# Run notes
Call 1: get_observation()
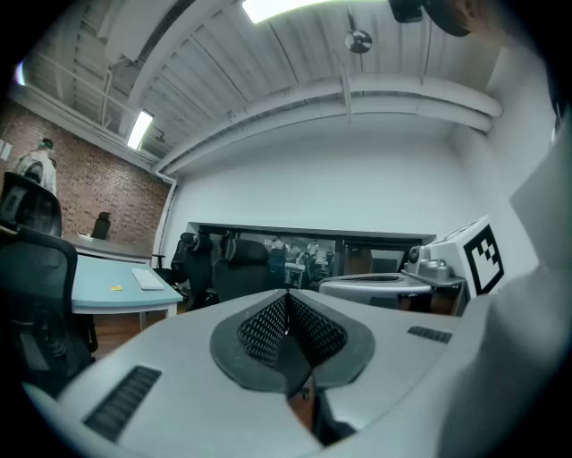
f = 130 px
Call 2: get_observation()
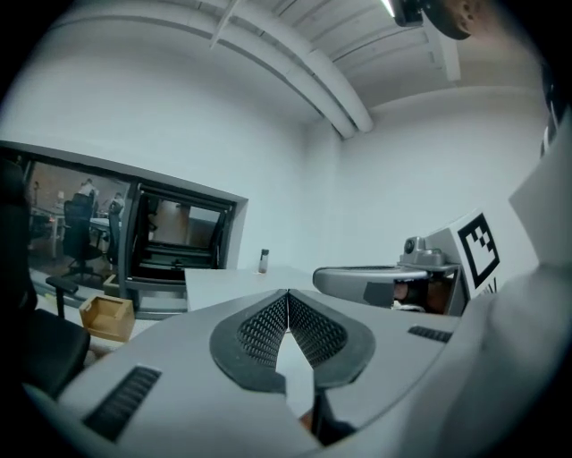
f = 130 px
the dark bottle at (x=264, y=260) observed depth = 1.1 metres
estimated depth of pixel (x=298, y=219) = 1.5 metres
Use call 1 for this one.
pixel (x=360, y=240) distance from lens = 1.4 metres
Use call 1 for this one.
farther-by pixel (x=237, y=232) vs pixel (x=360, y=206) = 0.9 metres
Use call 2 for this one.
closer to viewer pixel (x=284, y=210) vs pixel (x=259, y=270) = pixel (x=259, y=270)
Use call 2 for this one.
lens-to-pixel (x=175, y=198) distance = 1.0 metres
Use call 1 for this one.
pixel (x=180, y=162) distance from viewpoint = 2.0 metres
